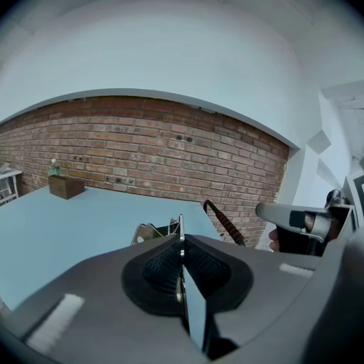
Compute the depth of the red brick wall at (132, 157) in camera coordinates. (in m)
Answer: That's 0.676 m.
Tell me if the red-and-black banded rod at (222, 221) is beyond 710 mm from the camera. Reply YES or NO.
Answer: NO
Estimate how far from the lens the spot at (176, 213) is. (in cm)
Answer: Looks like 59.7 cm.
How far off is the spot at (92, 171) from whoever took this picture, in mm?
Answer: It's 658 mm away.
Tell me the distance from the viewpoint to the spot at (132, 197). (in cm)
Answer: About 67.4 cm from the camera.
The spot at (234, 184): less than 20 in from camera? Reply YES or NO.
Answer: NO
